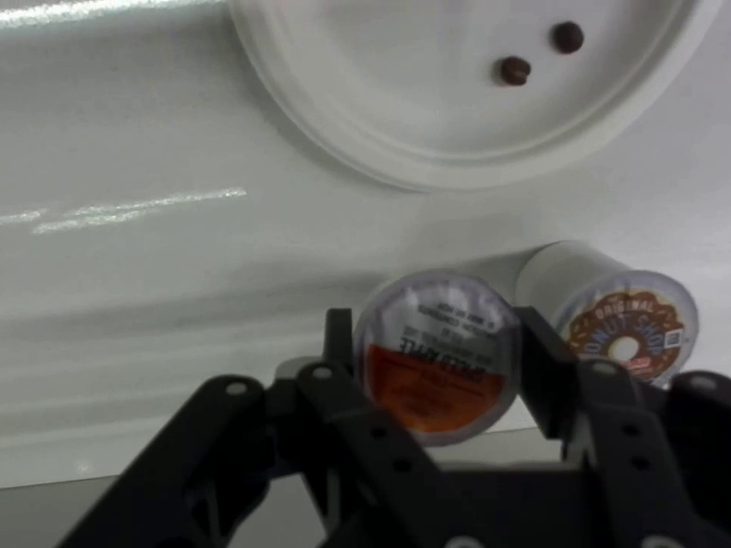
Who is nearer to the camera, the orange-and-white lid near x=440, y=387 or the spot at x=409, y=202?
orange-and-white lid near x=440, y=387
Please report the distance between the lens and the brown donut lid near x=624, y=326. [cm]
17.7
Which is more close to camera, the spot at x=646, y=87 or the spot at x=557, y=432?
spot at x=557, y=432
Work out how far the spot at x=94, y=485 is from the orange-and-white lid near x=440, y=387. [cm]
17.4
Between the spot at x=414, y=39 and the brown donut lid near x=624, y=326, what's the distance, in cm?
11.1
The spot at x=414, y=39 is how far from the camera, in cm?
17.9
